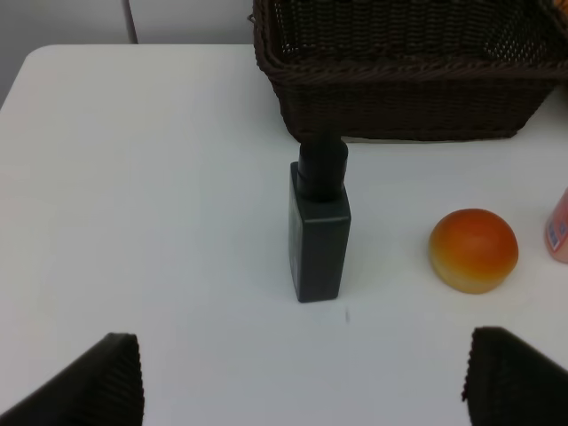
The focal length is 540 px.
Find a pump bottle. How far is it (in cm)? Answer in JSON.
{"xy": [319, 231], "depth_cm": 34.7}
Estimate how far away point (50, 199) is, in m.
0.50
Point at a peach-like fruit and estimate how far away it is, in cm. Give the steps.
Location: (475, 251)
Edge pixels: (441, 219), (503, 280)
Apparent size = √((503 - 441)² + (280 - 219)²) = 87 px
Physical size ≈ 6.6 cm
Depth = focal length × physical size / apparent size = 540 × 6.6 / 87 = 41.0 cm
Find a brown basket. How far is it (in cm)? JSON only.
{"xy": [399, 98], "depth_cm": 50.5}
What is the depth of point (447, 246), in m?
0.42
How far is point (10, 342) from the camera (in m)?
0.41
